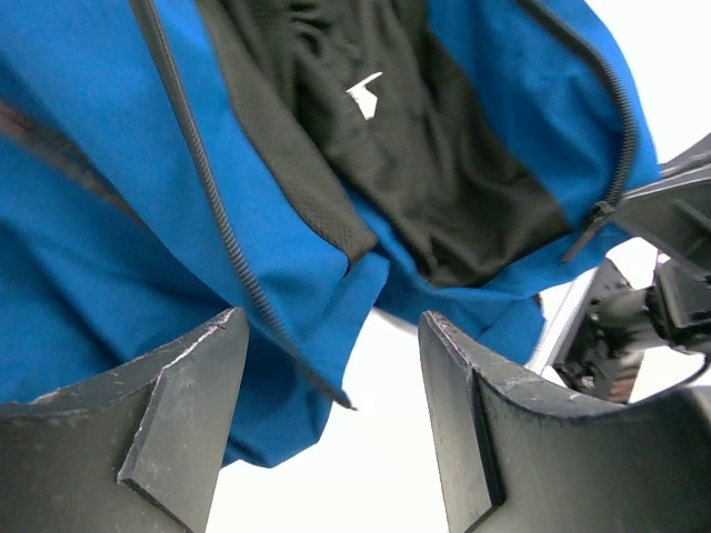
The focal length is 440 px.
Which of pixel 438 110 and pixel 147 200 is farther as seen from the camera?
pixel 438 110

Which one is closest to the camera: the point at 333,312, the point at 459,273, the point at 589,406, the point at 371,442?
the point at 589,406

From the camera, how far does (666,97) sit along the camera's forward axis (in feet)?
1.834

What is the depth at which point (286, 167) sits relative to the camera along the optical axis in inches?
8.03

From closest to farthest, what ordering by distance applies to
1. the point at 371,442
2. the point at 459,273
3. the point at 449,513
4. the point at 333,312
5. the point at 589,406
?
the point at 589,406, the point at 449,513, the point at 333,312, the point at 459,273, the point at 371,442

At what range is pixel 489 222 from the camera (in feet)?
0.832

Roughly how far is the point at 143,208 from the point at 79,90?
0.172ft

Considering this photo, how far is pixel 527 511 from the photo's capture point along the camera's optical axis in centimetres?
6.7

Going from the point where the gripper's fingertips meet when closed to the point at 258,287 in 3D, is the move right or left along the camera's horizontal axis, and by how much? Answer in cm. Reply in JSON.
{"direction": "left", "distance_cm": 3.0}

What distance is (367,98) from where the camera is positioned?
0.852ft

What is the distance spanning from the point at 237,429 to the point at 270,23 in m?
0.208

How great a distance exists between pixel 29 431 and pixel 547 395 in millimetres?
77

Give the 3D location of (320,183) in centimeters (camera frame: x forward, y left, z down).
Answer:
(21.2, 1.3, -4.2)

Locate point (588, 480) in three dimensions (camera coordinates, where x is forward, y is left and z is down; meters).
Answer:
(0.051, -0.029, 0.025)

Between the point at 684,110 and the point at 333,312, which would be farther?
the point at 684,110

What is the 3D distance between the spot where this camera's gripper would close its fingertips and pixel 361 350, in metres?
0.169

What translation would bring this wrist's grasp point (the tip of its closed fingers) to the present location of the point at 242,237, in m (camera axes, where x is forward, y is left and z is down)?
(0.030, 0.038, -0.031)

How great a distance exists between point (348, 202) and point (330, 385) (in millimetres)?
91

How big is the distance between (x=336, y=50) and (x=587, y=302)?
1.245 ft

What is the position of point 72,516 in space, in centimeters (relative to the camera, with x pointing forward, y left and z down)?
(6.4, 4.1, 3.7)

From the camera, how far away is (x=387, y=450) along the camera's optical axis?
29.6 cm

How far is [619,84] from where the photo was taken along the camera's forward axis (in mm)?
206

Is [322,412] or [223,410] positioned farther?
[322,412]

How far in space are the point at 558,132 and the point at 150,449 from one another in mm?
237

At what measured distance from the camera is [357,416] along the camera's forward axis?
0.293m

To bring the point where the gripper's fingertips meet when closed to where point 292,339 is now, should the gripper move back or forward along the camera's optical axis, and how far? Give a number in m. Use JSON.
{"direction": "forward", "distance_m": 0.033}

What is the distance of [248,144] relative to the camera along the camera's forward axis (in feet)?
0.647
